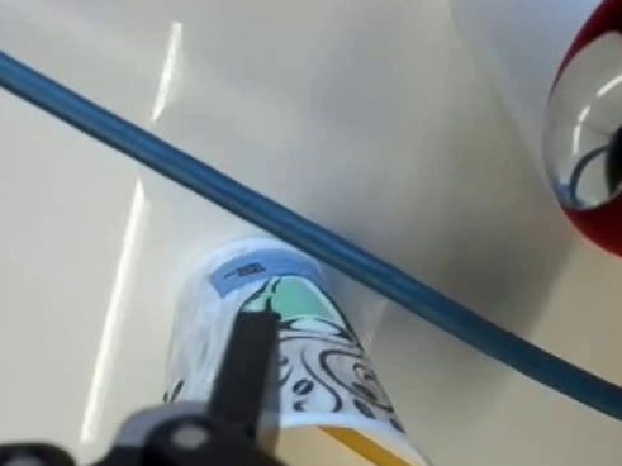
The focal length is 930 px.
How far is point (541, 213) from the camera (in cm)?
37.1
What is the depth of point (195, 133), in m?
0.322
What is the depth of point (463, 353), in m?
0.403
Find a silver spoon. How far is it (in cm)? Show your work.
Position in the image: (597, 115)
Edges: (596, 38), (596, 207)
Size in the image = 207 - 38 = 169 px
Physical size: about 3.8 cm
Distance = focal length * physical size / size in the image = 930 * 3.8 / 169 = 20.9 cm
